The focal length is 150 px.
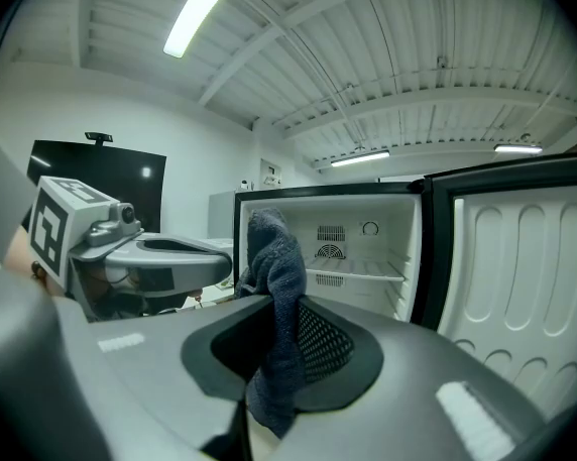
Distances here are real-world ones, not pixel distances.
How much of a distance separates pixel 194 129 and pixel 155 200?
112.4 cm

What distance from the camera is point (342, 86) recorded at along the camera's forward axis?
4.645ft

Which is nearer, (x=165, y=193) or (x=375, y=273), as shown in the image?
(x=375, y=273)

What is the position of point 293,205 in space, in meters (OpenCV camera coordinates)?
(0.011, -0.060, 0.356)

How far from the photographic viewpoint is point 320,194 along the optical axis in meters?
0.282

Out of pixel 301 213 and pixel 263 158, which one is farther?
pixel 263 158

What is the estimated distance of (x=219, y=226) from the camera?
164.4 cm

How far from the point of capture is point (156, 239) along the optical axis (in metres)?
0.124

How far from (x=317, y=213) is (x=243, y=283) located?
41.2 centimetres

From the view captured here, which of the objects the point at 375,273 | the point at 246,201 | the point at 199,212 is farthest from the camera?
the point at 199,212

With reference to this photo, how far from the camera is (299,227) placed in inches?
20.61

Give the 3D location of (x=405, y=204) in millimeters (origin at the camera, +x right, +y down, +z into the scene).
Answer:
(221, -47, 245)

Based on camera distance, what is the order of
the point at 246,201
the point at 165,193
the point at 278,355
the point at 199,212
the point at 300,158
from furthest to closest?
the point at 300,158 → the point at 199,212 → the point at 165,193 → the point at 246,201 → the point at 278,355

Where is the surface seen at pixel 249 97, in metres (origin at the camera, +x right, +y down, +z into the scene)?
(-0.559, -1.895, 1.693)

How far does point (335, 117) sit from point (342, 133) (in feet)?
2.260

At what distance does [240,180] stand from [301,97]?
1498 millimetres

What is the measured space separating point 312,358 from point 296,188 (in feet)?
0.902

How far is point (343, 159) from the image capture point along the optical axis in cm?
293.6

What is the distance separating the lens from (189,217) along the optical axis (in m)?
1.567

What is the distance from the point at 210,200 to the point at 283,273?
192.6cm

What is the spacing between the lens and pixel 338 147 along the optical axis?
10.186 ft

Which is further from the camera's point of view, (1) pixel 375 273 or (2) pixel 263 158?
(2) pixel 263 158

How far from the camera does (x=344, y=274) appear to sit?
30.3 cm
